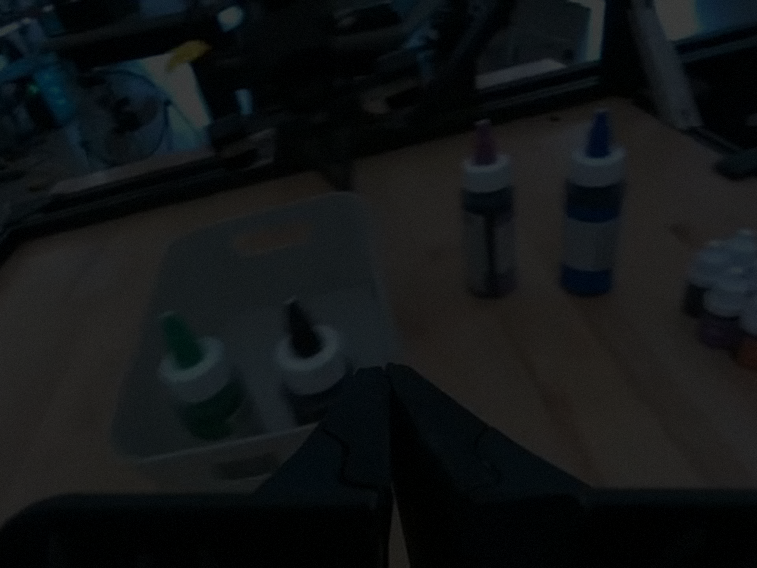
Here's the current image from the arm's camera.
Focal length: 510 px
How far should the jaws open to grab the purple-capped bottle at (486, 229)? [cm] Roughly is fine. 3 cm.
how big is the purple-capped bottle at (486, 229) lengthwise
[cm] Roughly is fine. 12 cm.
